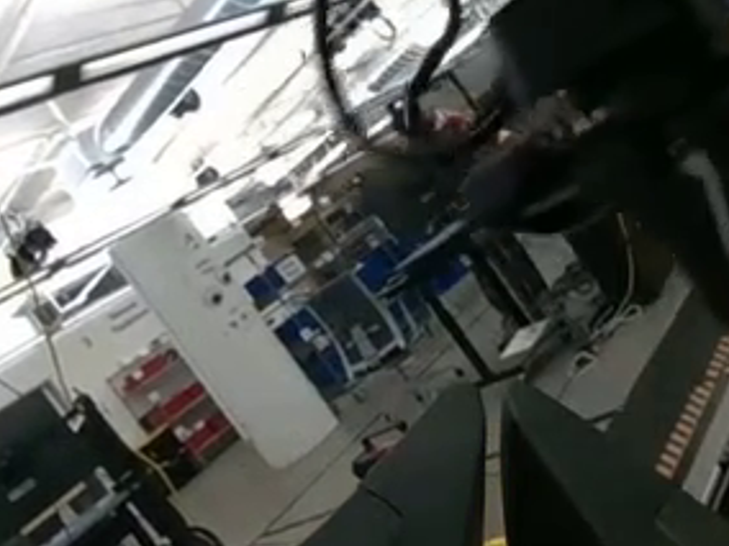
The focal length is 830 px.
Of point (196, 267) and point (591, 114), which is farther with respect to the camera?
point (196, 267)

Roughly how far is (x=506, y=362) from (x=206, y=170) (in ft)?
7.174

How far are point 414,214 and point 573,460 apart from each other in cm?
462.3

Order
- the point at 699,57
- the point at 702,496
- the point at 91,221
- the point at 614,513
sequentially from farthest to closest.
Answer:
the point at 91,221 → the point at 702,496 → the point at 699,57 → the point at 614,513

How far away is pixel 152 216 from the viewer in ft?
16.769

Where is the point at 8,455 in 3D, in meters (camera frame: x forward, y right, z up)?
(3.232, -1.346, -0.693)

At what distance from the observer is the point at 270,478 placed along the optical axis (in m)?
5.173

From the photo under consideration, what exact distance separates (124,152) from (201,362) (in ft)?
4.403

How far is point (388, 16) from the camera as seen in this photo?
5063 millimetres

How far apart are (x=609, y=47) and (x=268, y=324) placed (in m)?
5.062

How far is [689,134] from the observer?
0.927 ft

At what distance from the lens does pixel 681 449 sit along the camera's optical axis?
2.721m

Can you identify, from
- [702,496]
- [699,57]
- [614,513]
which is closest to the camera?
[614,513]

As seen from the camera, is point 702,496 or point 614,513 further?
point 702,496

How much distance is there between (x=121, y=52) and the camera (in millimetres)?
3309

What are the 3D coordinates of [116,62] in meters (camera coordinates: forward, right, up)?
(3.266, -0.952, 0.813)

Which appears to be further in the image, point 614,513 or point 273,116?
point 273,116

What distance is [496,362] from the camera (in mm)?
4721

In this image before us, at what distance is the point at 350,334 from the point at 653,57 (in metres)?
5.112

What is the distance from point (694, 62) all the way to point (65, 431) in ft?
11.165

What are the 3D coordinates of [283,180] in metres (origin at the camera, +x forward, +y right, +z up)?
(5.334, -0.506, 0.587)

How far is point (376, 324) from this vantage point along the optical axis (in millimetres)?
5352

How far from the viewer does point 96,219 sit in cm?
498.9
